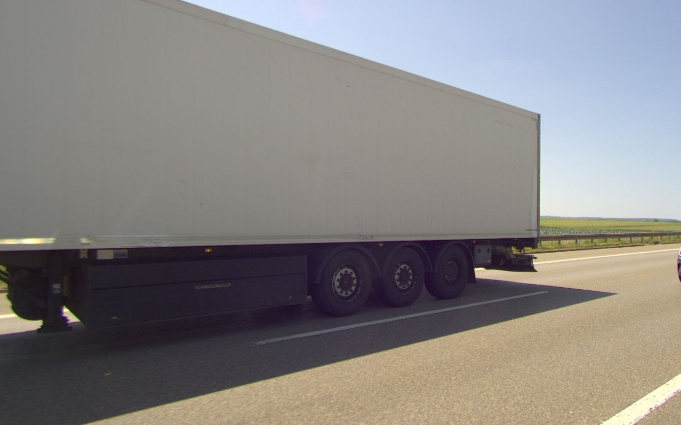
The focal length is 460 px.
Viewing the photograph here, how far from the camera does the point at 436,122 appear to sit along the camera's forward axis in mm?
8468

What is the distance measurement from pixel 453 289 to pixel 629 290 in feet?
13.2

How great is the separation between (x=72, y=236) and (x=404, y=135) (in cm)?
511

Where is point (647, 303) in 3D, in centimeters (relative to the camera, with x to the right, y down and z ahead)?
(554, 159, 794)

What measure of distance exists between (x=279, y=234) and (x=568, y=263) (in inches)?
512

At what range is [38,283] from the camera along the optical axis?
234 inches

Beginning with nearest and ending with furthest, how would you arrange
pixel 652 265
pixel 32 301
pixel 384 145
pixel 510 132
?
pixel 32 301 → pixel 384 145 → pixel 510 132 → pixel 652 265

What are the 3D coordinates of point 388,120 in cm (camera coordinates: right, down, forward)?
(83, -150, 779)

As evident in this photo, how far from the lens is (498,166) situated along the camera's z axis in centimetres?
966

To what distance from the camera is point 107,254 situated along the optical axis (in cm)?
551

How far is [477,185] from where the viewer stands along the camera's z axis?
9208mm

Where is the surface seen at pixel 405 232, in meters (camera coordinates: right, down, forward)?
(1.13, 0.33, 7.92)

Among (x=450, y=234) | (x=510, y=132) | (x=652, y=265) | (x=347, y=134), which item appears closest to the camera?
(x=347, y=134)

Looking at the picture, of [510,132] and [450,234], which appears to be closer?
[450,234]

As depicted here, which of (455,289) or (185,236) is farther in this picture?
(455,289)

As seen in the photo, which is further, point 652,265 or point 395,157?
point 652,265

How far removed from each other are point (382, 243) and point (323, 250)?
4.10 ft

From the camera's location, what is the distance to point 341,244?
7.75 m

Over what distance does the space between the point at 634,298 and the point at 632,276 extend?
3991 millimetres

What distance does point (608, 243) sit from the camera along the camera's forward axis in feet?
87.6

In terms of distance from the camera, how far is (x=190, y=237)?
5.72 meters

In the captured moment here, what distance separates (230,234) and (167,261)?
82 centimetres

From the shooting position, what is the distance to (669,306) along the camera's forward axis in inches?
299
